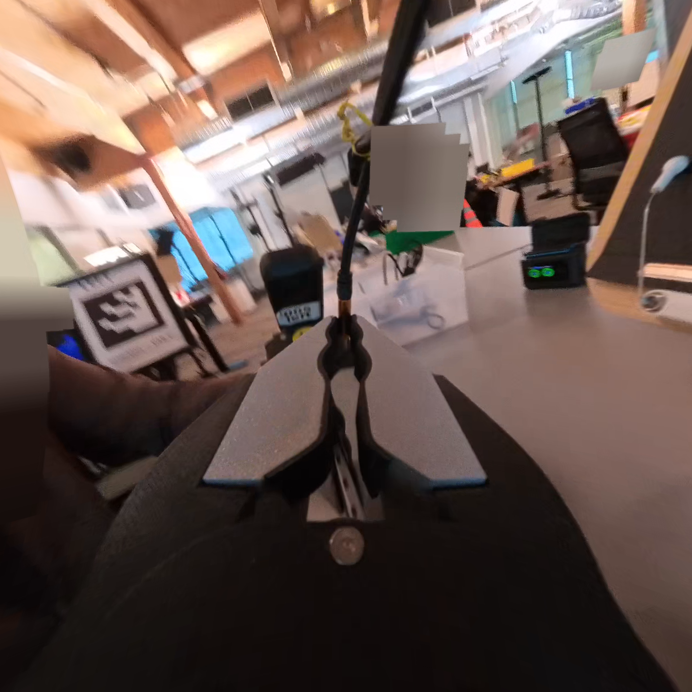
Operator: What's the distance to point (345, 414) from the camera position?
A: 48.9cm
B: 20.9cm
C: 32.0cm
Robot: B
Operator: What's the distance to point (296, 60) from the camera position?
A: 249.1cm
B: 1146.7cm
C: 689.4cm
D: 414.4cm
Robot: D
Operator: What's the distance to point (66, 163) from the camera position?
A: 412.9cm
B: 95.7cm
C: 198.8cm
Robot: A
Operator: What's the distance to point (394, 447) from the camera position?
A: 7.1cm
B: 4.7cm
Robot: A
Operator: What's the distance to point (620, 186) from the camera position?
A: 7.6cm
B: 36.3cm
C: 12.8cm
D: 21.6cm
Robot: D
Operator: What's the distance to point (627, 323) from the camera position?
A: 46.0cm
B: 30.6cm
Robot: B
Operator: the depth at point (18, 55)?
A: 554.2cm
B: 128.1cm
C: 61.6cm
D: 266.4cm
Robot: D
